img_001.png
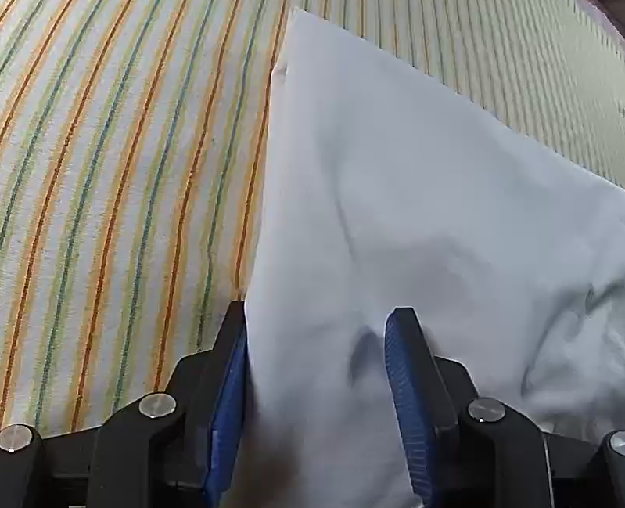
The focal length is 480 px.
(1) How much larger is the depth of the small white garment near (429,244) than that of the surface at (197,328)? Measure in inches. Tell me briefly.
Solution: 1.2 inches farther.
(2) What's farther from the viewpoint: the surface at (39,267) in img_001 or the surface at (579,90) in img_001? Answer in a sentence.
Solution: The surface at (579,90) in img_001 is farther.
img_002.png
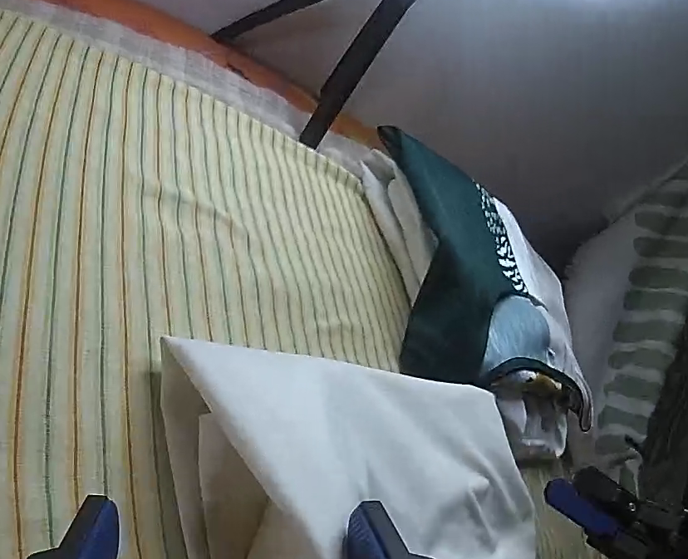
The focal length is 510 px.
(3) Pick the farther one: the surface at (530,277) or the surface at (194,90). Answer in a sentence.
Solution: The surface at (530,277) is further.
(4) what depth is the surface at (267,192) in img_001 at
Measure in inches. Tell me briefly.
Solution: Roughly 5.4 inches from the viewpoint.
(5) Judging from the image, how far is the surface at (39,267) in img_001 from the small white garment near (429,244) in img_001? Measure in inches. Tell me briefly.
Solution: Approximately 4.6 inches.
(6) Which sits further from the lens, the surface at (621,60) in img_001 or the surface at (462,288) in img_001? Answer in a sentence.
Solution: That would be the surface at (621,60) in img_001.
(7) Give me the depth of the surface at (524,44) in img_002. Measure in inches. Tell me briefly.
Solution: Somewhere near 19.1 inches.
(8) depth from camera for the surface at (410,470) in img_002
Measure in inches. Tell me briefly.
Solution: About 6.2 inches.
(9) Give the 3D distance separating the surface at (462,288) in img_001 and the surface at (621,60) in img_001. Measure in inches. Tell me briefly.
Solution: Around 16.4 inches.
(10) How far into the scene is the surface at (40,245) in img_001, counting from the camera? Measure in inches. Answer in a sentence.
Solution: Its depth is about 4.2 inches.
